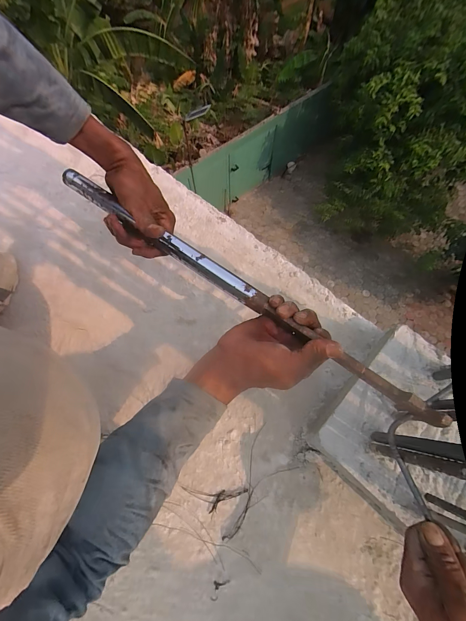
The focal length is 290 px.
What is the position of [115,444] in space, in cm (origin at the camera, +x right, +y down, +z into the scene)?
(-11.6, 13.2, 28.0)

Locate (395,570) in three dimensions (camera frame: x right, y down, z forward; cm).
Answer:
(22.3, 35.6, 39.1)

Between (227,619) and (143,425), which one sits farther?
(227,619)

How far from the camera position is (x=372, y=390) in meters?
0.410

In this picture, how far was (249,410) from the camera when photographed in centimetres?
46.4

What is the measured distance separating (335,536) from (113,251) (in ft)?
1.981

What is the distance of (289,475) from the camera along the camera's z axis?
0.432 meters

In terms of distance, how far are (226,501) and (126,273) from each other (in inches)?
16.71

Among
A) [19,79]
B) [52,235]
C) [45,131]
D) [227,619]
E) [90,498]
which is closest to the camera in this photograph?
[90,498]

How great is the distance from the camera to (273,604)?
38.2 centimetres

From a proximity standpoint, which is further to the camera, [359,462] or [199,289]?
[199,289]

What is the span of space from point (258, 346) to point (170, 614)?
391 mm

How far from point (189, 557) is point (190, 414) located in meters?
0.267

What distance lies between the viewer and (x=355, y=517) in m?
0.410

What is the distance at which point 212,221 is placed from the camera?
1.938 ft

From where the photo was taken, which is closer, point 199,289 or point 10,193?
point 199,289

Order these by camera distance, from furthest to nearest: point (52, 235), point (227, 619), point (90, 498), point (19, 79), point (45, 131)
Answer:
1. point (52, 235)
2. point (227, 619)
3. point (45, 131)
4. point (19, 79)
5. point (90, 498)

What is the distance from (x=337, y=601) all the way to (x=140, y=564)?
0.895 feet

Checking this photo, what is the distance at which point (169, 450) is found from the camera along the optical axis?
27.3 cm

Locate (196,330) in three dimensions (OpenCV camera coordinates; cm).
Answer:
(-6.6, 3.5, 51.4)

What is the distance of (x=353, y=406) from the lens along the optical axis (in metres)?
0.403

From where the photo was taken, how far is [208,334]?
510 millimetres

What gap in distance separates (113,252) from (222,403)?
411 millimetres
